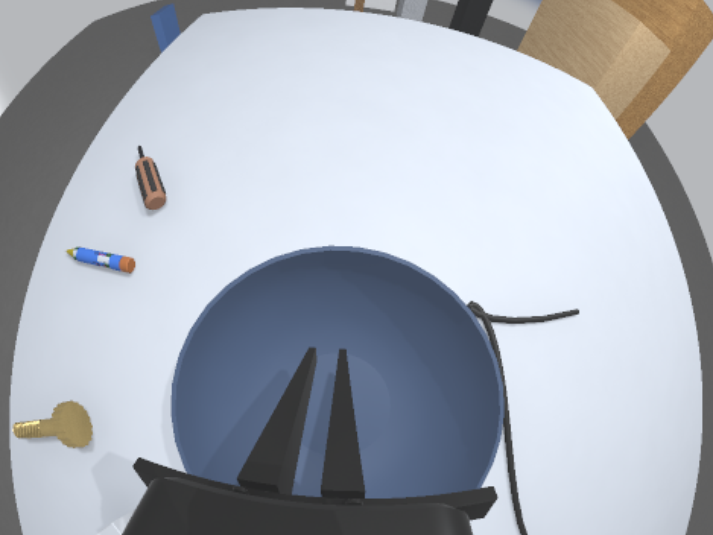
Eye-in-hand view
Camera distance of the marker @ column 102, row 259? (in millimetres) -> approximately 196mm
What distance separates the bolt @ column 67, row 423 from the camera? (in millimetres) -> approximately 126mm
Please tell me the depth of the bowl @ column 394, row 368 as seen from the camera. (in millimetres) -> approximately 204mm
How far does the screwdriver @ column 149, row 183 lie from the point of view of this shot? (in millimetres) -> approximately 219mm
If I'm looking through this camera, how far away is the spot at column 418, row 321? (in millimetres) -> approximately 195mm
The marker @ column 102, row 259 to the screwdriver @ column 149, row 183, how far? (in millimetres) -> approximately 81mm
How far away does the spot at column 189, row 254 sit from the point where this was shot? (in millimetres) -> approximately 223mm
